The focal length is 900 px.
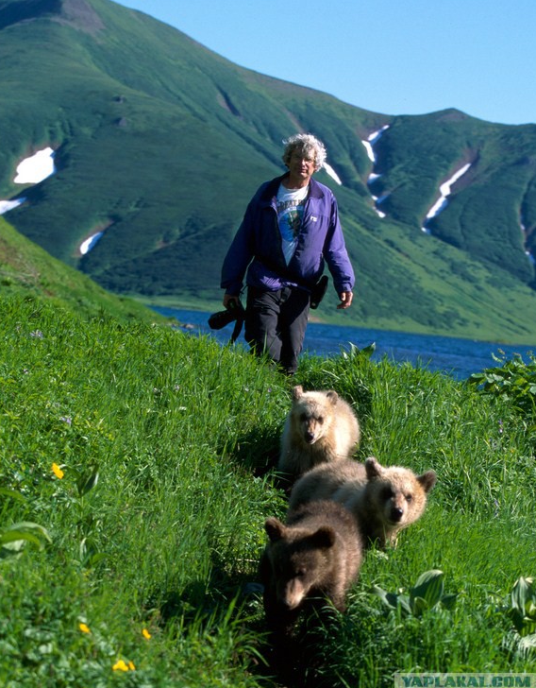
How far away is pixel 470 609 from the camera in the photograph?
570cm

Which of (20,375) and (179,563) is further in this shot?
(20,375)

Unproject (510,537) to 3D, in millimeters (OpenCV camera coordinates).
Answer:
(2060, 1636, 7618)

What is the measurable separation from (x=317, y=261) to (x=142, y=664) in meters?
6.60

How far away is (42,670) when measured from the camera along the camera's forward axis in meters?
4.04

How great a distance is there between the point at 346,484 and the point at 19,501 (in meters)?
2.77

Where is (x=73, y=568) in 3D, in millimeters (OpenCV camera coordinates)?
(-1058, 1217, 4888)

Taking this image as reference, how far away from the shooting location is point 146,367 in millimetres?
9224

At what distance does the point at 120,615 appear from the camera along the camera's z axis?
4.76 meters

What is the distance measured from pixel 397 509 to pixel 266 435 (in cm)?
269

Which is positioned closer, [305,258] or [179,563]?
[179,563]

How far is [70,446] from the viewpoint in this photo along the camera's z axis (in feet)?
21.7

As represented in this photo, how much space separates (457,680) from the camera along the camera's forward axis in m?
4.92

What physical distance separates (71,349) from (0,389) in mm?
2163

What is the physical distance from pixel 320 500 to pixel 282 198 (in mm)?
4252

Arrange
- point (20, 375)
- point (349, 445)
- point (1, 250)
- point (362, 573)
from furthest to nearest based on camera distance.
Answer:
point (1, 250) > point (349, 445) > point (20, 375) > point (362, 573)

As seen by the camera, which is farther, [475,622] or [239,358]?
[239,358]

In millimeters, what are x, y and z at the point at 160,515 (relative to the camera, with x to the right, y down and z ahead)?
(-764, 1222, 6422)

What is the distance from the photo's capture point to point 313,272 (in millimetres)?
10367

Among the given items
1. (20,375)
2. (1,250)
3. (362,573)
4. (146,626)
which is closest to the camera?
(146,626)

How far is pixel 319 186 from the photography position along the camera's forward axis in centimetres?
1042

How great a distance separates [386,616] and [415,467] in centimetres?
332

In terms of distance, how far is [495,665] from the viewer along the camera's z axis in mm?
5152
